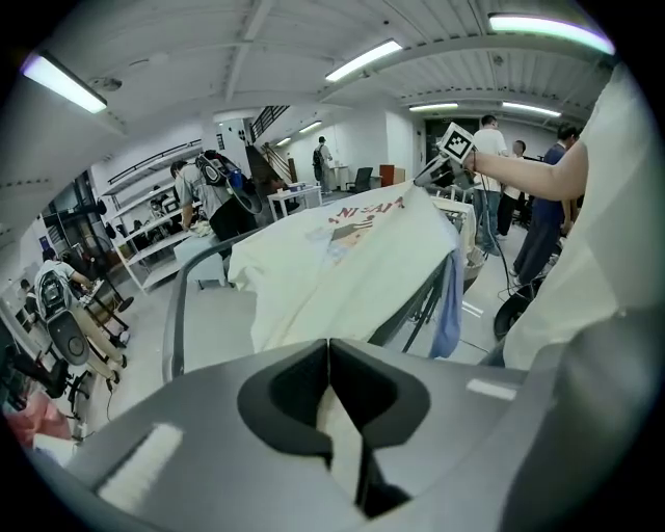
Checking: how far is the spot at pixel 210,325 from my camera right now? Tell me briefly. 129 cm or so.
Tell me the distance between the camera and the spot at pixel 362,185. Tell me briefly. It's about 356 cm away.
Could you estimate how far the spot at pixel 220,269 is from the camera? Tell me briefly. 151 cm from the camera.
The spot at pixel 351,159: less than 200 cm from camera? no
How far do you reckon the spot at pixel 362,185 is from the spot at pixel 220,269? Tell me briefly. ~348 cm
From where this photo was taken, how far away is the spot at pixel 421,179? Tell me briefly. Roughly 37 cm.
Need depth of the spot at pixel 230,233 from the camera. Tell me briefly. Depth: 146 cm.
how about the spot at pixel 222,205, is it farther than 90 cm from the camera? yes
